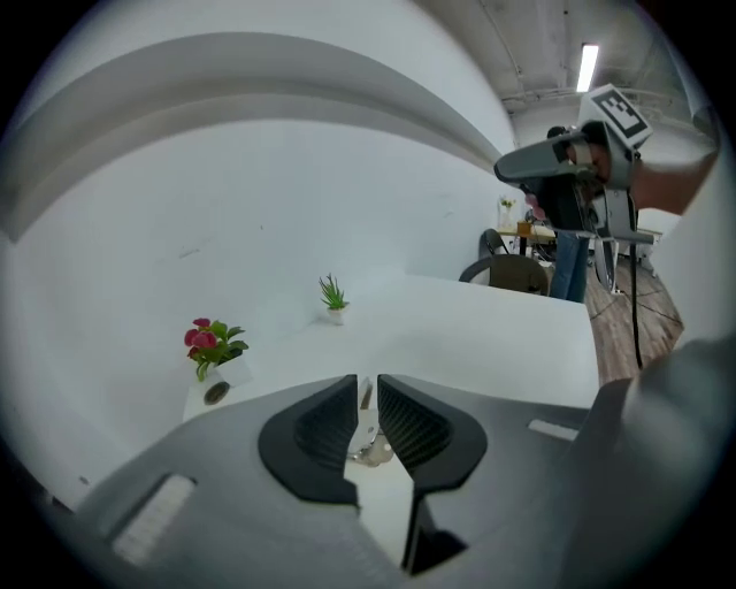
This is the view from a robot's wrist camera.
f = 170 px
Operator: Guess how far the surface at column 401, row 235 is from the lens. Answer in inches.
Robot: 26.3 inches.
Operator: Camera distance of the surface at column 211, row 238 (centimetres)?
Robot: 29.7 centimetres.
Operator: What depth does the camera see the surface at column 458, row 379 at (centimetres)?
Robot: 23.7 centimetres.
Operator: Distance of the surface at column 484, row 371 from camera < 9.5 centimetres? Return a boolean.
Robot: False
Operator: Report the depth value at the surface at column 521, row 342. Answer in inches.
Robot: 10.1 inches.
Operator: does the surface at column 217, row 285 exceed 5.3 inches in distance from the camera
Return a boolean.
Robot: True
